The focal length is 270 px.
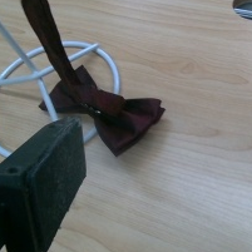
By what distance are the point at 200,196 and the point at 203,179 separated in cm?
1.3

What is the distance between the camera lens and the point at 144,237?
201 mm

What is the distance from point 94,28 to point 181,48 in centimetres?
10.6

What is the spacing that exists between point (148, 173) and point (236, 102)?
3.85 inches

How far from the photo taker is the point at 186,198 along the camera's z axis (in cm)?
20.4

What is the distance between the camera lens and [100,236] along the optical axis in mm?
210

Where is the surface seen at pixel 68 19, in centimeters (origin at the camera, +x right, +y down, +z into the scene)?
(-6.7, -12.6, 33.3)

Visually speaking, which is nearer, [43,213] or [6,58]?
[43,213]

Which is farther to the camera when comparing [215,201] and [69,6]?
[69,6]

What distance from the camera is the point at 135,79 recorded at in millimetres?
266

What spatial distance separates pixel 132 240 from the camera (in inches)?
7.97

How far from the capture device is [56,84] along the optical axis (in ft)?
0.915

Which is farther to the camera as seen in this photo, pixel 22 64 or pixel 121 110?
pixel 22 64

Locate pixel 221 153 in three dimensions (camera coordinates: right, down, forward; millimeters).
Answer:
(77, 22, 211)

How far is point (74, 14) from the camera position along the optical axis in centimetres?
33.5

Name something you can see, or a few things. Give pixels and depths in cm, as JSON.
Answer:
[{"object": "bow", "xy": [117, 117], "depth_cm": 21.4}]

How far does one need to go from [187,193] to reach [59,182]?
0.143 meters

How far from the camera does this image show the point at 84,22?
0.324m
